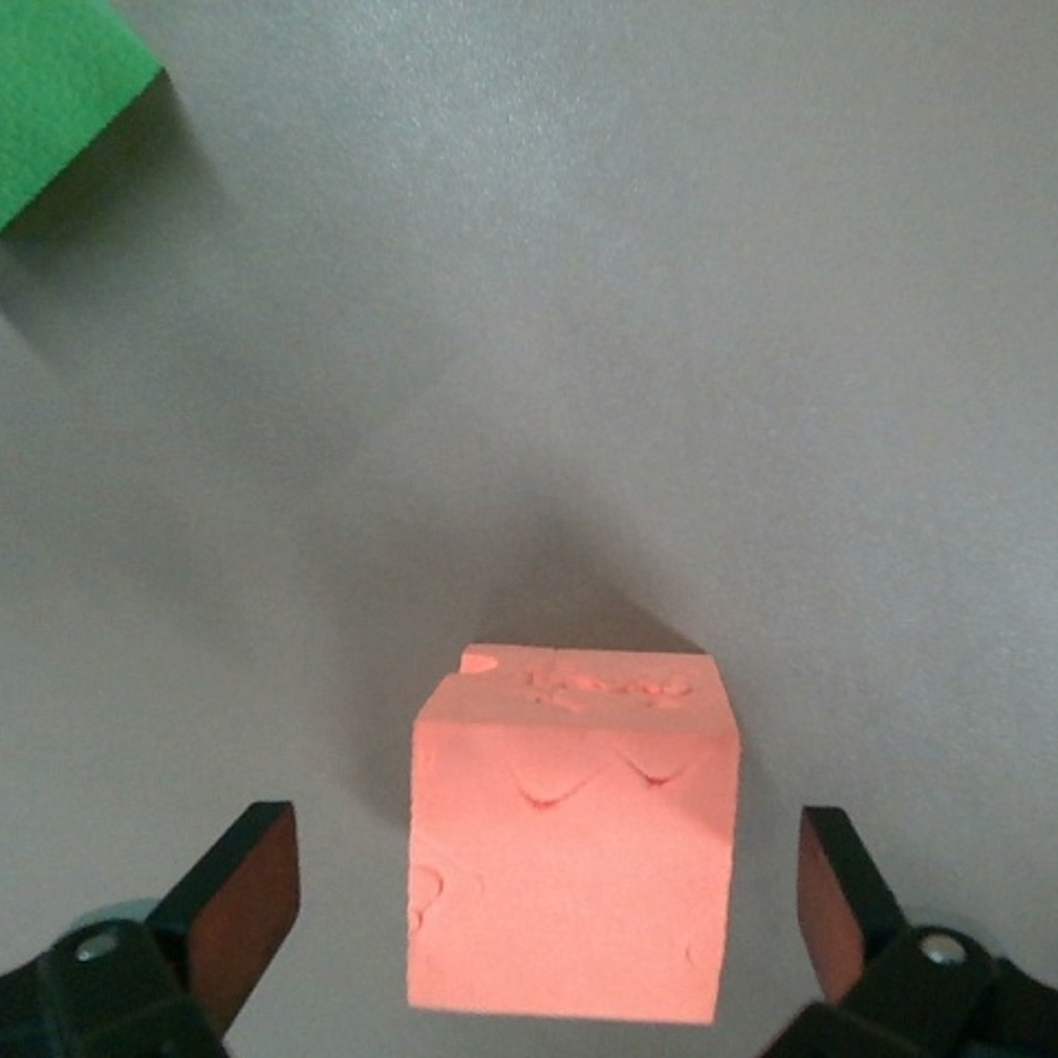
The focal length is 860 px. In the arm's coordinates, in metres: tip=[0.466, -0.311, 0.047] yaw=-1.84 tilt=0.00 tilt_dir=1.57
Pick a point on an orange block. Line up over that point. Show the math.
Orange block: at (571, 847)
Spot straight below the gripper: (548, 861)
Gap right in the image ≈ 0.005 m
Gap up in the image ≈ 0.004 m
Image right, in the arm's axes = (cos(yaw), sin(yaw)) = (cos(-1.84), sin(-1.84)) = (-0.266, -0.964)
Image up, in the arm's axes = (-sin(yaw), cos(yaw)) = (0.964, -0.266)
Move = gap right · image right + gap up · image up = 0.005 · (-0.266, -0.964) + 0.004 · (0.964, -0.266) = (0.003, -0.006) m
New position = tip + move = (0.466, -0.311) + (0.003, -0.006) = (0.469, -0.317) m
Length of the move = √(0.003² + (-0.006)²) = 0.007 m
Lined up before moving (within 0.02 m)? 0.007 < 0.02, so yes
